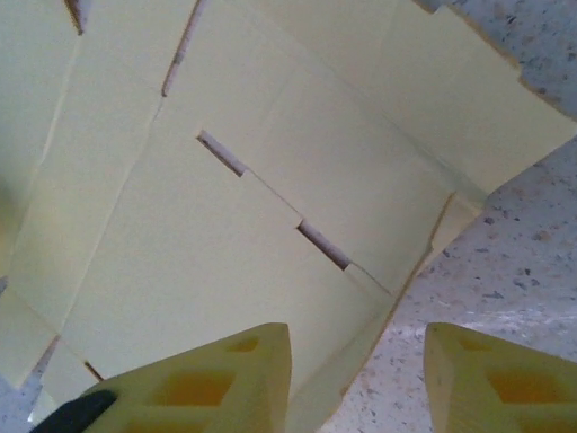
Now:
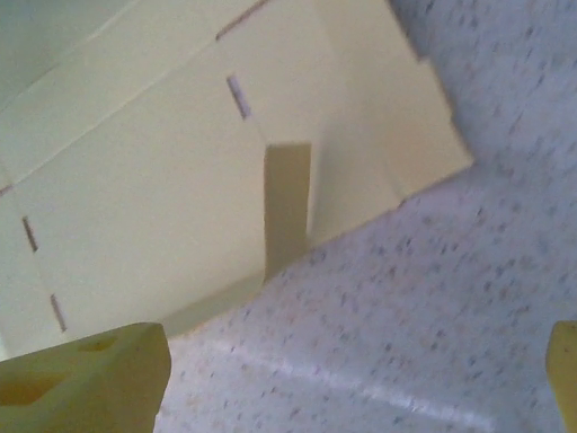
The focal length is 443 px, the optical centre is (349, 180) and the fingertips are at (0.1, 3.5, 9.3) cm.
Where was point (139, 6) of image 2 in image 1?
[70, 96]
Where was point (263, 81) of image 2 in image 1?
[239, 124]
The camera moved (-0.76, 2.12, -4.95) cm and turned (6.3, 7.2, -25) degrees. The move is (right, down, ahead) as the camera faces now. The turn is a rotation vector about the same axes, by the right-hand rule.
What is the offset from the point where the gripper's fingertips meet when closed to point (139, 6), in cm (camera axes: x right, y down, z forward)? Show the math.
Match in image 1: (70, 96)
Lens distortion: small
Without the rotation = (70, 96) rotated by (-6.3, -7.2, 25) degrees = (54, 12)
Shift in x = 54 - 139 = -85 px
Pixels from centre = 54 - 349 = -295 px
Depth = (focal length * move right - pixels from centre * move ahead) / shift = (443 * (-0.76) - (-295) * (-4.95)) / (-85) = (-336.68 - 1460.25) / (-85) = -1796.93 / (-85) = 21.1 cm
Right of the camera: about -10.2 cm
Down from the camera: about -8.4 cm
Offset = (right, down, depth) - fingertips = (-10.2, -8.4, 21.1) - (0.1, 3.5, 9.3) = (-10.3, -11.9, 11.8) cm
Between the fingers? no
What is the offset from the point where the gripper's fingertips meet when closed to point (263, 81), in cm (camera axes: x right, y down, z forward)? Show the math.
Match in image 1: (239, 124)
Lens distortion: small
Without the rotation = (239, 124) rotated by (-6.3, -7.2, 25) degrees = (206, 116)
Shift in x = 206 - 263 = -57 px
Pixels from centre = 206 - 349 = -143 px
Depth = (focal length * move right - pixels from centre * move ahead) / shift = (443 * (-0.76) - (-143) * (-4.95)) / (-57) = (-336.68 - 707.85) / (-57) = -1044.53 / (-57) = 18.3 cm
Right of the camera = (x - centre x) * depth / focal length = (263 - 349) * 18.3 / 443 = -3.6 cm
Down from the camera = (y - centre y) * depth / focal length = (81 - 180) * 18.3 / 443 = -4.1 cm
Offset = (right, down, depth) - fingertips = (-3.6, -4.1, 18.3) - (0.1, 3.5, 9.3) = (-3.7, -7.6, 9.0) cm
Between the fingers? no
